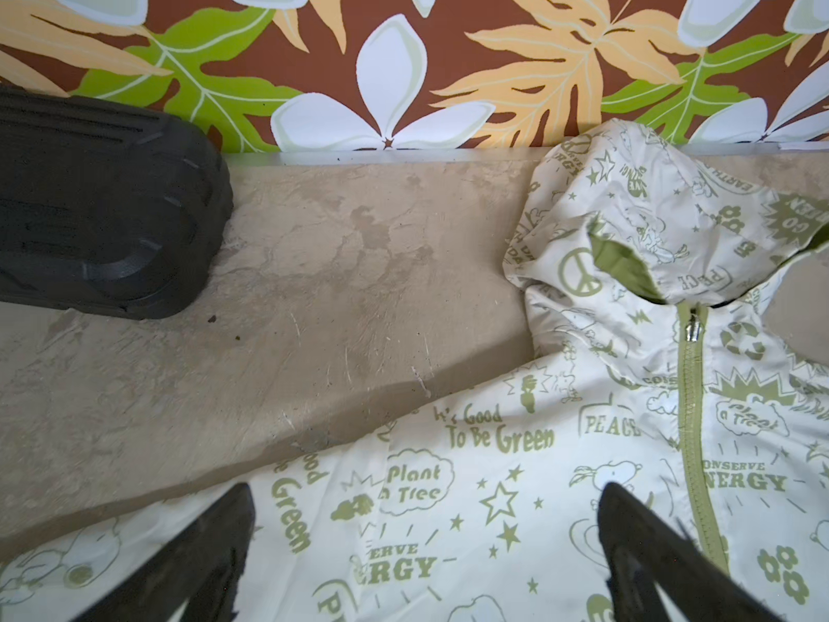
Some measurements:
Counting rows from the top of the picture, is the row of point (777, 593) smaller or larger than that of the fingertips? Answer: Larger
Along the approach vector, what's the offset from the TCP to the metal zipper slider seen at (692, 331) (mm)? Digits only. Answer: 179
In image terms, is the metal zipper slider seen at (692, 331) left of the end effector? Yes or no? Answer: No
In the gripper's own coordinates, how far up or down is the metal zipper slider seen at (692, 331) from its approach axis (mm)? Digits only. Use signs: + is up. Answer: -54
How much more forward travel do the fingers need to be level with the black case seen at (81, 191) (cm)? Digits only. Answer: 16.6
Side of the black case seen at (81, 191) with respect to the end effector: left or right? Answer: left
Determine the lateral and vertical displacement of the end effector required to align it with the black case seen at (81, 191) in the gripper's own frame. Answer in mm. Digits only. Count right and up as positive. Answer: -218, 50
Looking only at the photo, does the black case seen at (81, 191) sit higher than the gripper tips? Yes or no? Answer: Yes
